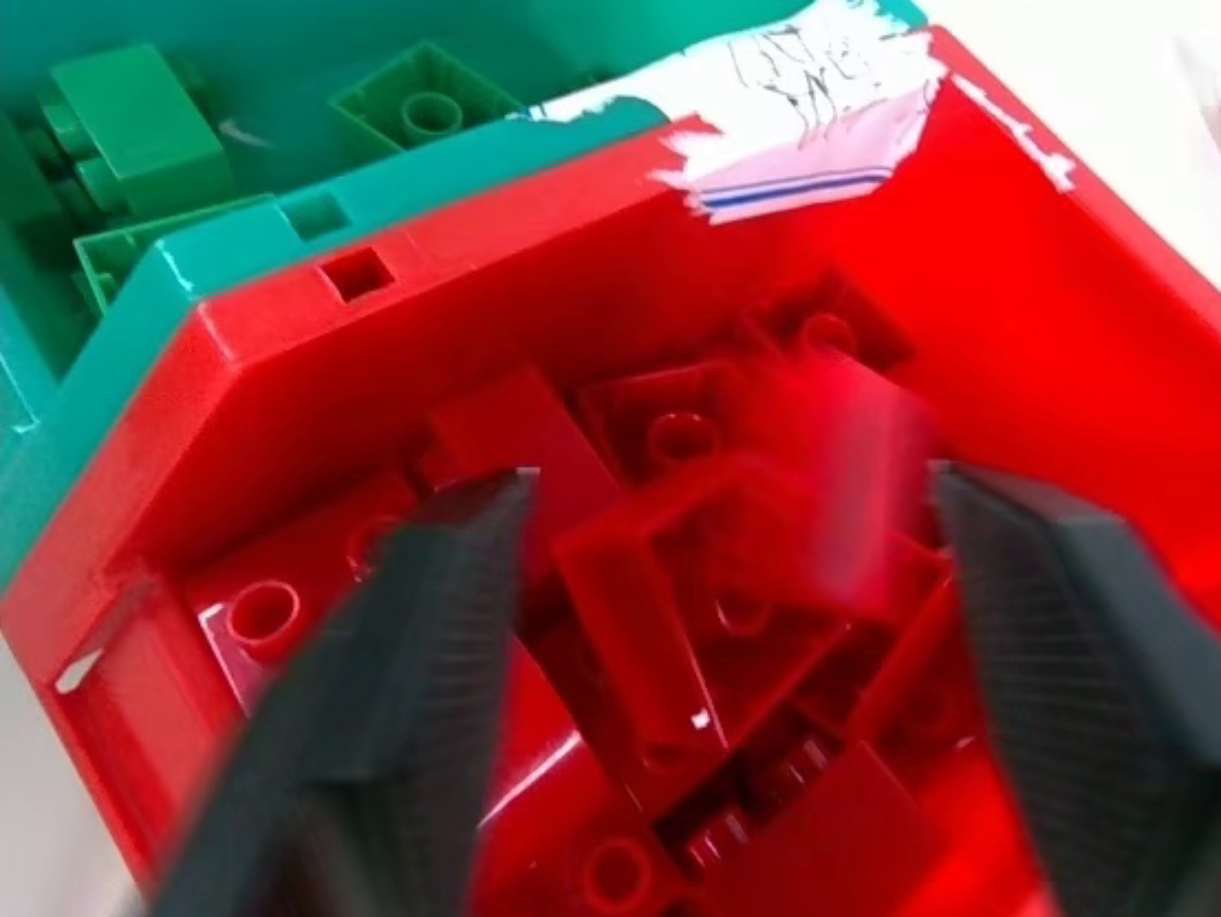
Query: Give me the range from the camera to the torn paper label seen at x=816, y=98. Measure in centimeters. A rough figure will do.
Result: Around 12 cm
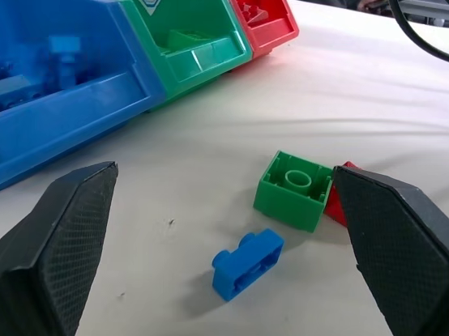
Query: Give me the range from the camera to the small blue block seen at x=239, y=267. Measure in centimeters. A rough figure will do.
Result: Around 13 cm
